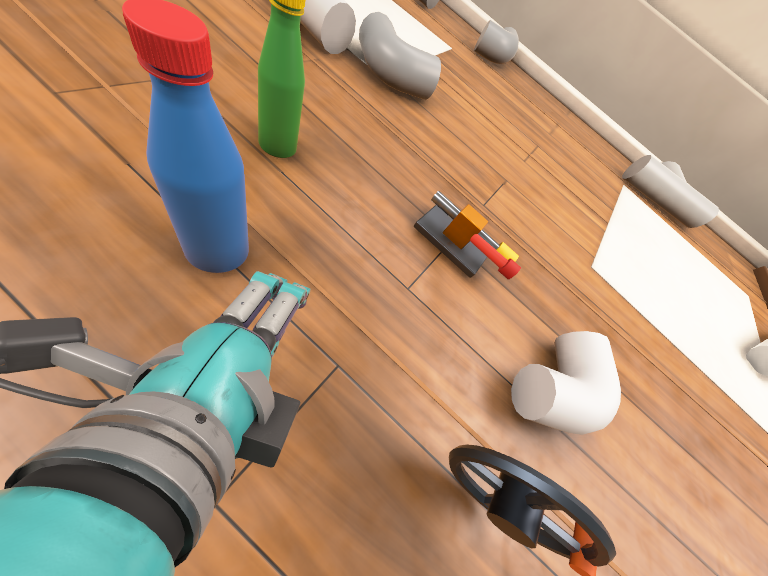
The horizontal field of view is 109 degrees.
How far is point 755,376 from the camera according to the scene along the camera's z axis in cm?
61.8

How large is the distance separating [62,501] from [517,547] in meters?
0.358

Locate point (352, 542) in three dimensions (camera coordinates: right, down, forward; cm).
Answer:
(-2.6, 21.1, 22.7)

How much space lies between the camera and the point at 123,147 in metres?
0.312

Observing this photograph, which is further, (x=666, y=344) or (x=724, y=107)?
(x=724, y=107)

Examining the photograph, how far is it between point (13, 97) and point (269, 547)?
510mm

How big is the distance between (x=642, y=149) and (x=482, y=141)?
81.2cm

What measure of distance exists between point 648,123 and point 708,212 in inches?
21.70

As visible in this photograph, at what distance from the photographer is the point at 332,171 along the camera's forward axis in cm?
42.0

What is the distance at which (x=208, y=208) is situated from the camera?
0.206m

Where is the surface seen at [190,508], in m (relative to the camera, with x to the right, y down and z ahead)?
(-0.062, 0.071, 0.088)

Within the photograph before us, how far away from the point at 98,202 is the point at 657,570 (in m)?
0.730

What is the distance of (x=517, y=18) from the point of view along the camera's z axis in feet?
3.953

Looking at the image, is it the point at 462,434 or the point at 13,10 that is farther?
the point at 13,10

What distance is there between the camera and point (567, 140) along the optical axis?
2.933 ft

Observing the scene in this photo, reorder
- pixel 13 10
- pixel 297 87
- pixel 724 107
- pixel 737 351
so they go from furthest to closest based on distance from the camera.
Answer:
pixel 724 107
pixel 737 351
pixel 13 10
pixel 297 87

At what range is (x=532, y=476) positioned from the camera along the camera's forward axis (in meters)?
0.185

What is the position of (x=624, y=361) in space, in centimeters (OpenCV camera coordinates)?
(41.4, 12.7, 47.3)

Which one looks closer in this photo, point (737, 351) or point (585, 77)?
point (737, 351)

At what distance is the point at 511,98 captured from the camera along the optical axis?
0.879 metres

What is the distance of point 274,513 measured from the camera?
0.714ft

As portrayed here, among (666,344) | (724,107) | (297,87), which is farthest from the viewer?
(724,107)

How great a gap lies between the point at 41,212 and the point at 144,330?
150mm
